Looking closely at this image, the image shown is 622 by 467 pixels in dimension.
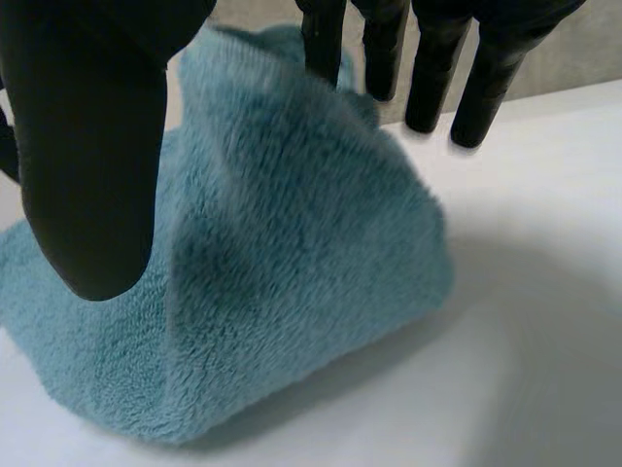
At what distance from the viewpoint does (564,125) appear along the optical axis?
0.382 metres

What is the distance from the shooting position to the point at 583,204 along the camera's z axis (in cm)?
26.6

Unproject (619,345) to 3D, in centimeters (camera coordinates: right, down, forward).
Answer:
(15.0, 5.5, 18.2)

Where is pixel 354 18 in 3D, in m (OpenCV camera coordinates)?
(0.076, -0.346, 0.623)

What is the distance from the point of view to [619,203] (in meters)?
0.255

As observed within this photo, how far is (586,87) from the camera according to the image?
48.1 cm

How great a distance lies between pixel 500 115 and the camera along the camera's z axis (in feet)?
1.603

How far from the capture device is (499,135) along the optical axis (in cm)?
41.9

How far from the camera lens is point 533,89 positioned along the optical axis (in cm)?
52.6

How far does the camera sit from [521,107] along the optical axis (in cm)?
49.3

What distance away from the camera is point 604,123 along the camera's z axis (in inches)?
14.06

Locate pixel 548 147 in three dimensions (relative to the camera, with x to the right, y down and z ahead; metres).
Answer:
(0.222, -0.076, 0.350)
